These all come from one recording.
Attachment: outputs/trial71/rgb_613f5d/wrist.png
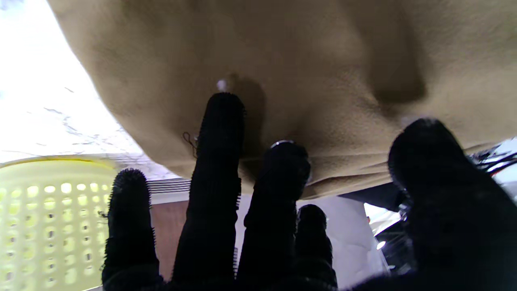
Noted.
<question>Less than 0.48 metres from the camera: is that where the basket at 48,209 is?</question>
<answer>yes</answer>
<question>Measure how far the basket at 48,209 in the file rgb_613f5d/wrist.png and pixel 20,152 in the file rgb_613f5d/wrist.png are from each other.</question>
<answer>around 0.075 metres</answer>
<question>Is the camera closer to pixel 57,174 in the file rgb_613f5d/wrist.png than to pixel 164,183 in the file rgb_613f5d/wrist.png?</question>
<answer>yes</answer>
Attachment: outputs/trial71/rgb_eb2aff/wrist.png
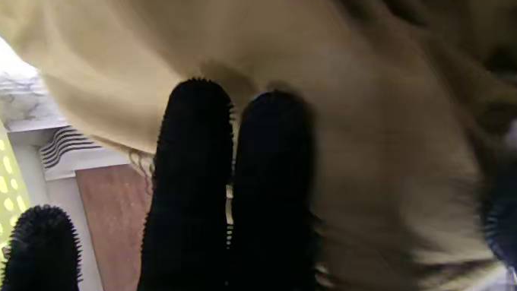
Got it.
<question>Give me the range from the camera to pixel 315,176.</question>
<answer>around 0.092 metres</answer>
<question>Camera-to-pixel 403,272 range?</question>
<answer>around 0.093 metres</answer>
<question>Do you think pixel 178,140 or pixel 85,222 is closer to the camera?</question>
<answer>pixel 178,140</answer>
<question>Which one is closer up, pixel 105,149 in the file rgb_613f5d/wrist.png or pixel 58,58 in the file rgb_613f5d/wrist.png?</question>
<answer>pixel 58,58 in the file rgb_613f5d/wrist.png</answer>
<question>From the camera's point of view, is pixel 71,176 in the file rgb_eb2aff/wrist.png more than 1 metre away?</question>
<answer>no</answer>
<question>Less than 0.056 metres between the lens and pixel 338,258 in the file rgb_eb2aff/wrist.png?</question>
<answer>no</answer>
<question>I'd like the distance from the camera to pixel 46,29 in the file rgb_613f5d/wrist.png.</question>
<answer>around 0.135 metres</answer>
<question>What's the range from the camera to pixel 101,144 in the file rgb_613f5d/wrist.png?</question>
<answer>around 0.290 metres</answer>
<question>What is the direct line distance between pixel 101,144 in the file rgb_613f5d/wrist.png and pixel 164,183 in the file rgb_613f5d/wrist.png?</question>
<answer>around 0.291 metres</answer>
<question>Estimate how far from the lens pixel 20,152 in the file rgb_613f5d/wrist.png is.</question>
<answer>around 0.256 metres</answer>
